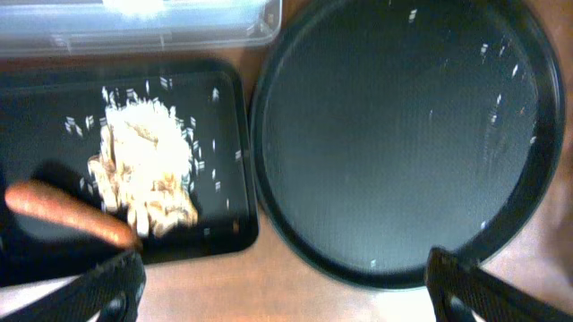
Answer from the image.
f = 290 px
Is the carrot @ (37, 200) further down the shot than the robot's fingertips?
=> No.
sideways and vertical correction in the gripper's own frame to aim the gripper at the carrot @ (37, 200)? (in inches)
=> It's 8.9 inches left and 2.9 inches down in the gripper's frame.
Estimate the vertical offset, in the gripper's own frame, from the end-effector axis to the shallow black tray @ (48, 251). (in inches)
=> It's 5.5 inches down.
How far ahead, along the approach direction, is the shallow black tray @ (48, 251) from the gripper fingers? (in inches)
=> 6.0 inches more.
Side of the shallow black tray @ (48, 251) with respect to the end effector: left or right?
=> From what I can see, left.
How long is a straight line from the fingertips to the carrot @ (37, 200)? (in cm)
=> It measures 28.1 centimeters.
